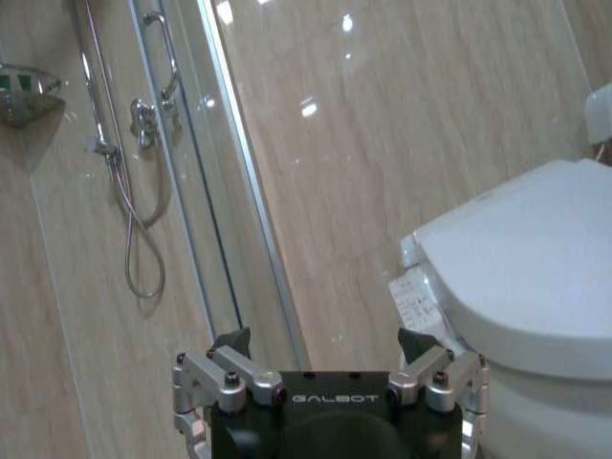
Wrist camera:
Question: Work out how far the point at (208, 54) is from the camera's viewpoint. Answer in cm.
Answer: Its depth is about 100.8cm.

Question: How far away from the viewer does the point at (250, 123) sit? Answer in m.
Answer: I'd estimate 1.000m.

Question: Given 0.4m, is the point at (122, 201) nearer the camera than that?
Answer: No

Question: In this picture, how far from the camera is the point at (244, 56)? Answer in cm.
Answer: Close to 100.9cm.

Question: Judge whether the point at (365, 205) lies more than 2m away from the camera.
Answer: No

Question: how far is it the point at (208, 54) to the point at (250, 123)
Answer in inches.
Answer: Straight line: 8.7in.

